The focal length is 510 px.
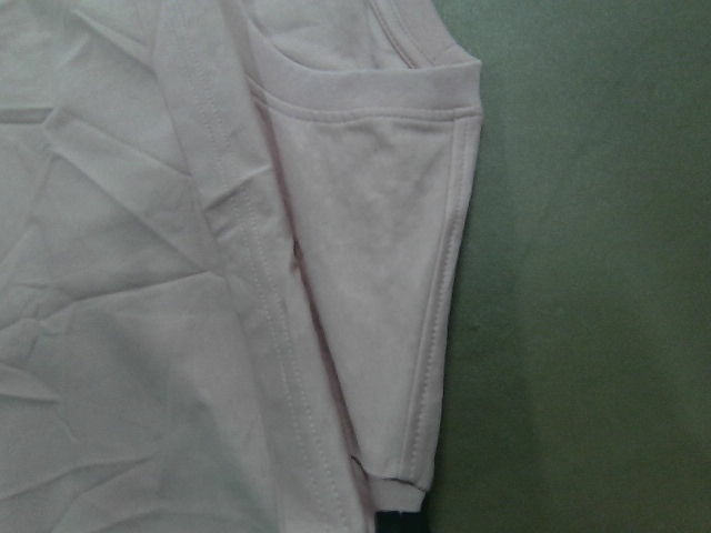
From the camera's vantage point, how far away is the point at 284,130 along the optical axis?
20.6cm

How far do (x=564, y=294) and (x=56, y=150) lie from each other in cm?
21.5

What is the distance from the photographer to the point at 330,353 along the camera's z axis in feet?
0.620

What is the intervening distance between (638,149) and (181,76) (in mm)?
179

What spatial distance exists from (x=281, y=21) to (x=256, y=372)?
0.469 ft

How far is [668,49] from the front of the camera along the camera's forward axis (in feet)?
0.621

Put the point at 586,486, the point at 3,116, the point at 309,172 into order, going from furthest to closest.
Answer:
the point at 3,116
the point at 309,172
the point at 586,486

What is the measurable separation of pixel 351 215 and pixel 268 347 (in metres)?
0.059

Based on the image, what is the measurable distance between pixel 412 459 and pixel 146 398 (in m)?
0.105

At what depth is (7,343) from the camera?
0.212 meters

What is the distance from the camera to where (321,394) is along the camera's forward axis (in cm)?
18.6

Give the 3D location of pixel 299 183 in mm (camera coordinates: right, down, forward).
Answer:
(-23, -32, 202)

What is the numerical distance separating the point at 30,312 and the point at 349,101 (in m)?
0.157

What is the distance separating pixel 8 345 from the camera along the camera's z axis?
212 millimetres

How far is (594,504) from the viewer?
0.565 feet

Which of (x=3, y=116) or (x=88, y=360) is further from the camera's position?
(x=3, y=116)

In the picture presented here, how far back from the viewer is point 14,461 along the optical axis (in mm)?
204

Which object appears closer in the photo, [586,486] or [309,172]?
[586,486]

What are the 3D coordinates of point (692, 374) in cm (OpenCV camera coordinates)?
(11.4, 3.7, 17.3)

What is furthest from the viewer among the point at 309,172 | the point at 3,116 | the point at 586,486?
the point at 3,116

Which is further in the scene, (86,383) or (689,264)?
(86,383)

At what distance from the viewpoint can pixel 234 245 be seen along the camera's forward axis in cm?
20.0

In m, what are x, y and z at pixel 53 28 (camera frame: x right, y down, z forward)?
(-0.136, -0.106, 0.229)
